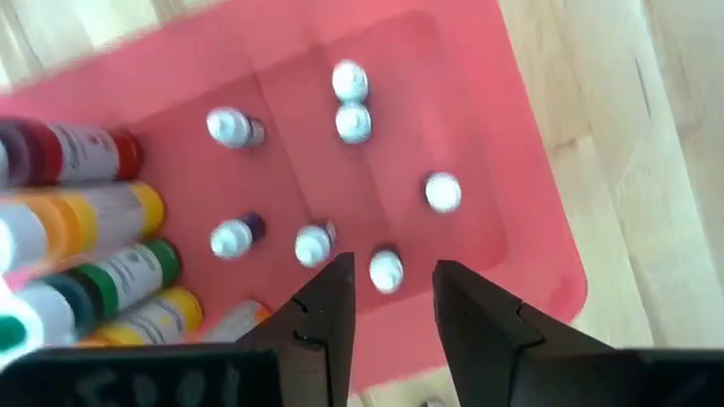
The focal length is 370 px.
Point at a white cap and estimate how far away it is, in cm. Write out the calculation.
Pixel: (24, 237)
Endpoints: (24, 206), (24, 266)
Span in the image = 266 - 206 = 60 px
Physical span ≈ 2.4 cm
Distance from the camera = focal length · physical span / span in the image = 370 · 2.4 / 60 = 14.8 cm
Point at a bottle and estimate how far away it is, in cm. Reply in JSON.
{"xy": [51, 153], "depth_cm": 16.4}
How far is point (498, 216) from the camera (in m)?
0.223
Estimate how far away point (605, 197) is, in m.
0.220
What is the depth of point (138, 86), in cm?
22.2
